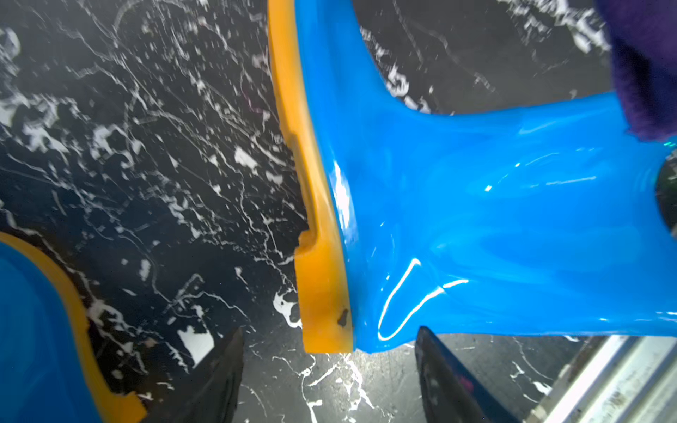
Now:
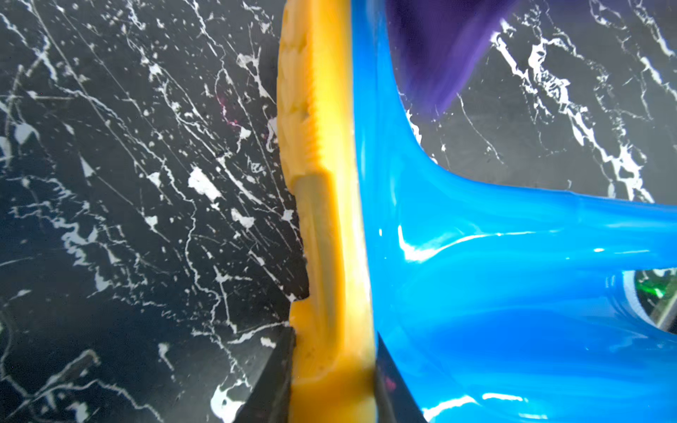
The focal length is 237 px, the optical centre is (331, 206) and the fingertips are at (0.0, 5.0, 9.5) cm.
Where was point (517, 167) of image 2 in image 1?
[509, 90]
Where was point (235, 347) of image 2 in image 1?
[283, 266]
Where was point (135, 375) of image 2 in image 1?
[225, 288]
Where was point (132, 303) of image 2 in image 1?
[215, 244]
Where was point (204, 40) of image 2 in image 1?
[228, 54]
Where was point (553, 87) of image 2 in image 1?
[546, 2]
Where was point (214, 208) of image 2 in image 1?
[255, 174]
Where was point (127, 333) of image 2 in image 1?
[215, 262]
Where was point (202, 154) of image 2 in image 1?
[240, 137]
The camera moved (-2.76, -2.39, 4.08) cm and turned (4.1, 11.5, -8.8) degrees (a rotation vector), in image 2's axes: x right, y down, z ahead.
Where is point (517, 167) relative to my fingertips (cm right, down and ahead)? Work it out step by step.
Match in image 1: (509, 90)
Lens distortion: small
With the camera's turn undone = (509, 90) rotated by (-4.1, -11.5, 8.8) degrees = (452, 143)
Disparity in x = 452 - 517 = -65 px
Pixels from centre = 452 - 331 = 121 px
Depth = (focal length · move right - pixels from centre · move ahead) / disparity = (237 · (-2.76) - 121 · 4.08) / (-65) = (-654.12 - 493.68) / (-65) = -1147.8 / (-65) = 17.7 cm
Right of the camera ≈ 14.0 cm
Down from the camera ≈ -2.7 cm
Offset = (right, down, depth) - fingertips = (14.0, -2.7, 17.7) - (0.0, 5.0, 9.5) = (14.0, -7.7, 8.2) cm
Between the fingers? no
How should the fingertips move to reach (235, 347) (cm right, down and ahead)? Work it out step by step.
Match in image 1: (283, 266)
Lens distortion: small
With the camera's turn undone = (283, 266) rotated by (-4.1, -11.5, 8.8) degrees = (218, 277)
Disparity in y = 277 - 347 = -70 px
Pixels from centre = 277 - 206 = 71 px
Depth = (focal length · move down - pixels from centre · move ahead) / disparity = (237 · (-2.39) - 71 · 4.08) / (-70) = (-566.43 - 289.68) / (-70) = -856.11 / (-70) = 12.2 cm
Right of the camera ≈ -4.9 cm
Down from the camera ≈ 6.8 cm
Offset = (right, down, depth) - fingertips = (-4.9, 6.8, 12.2) - (0.0, 5.0, 9.5) = (-4.9, 1.8, 2.7) cm
Between the fingers? no
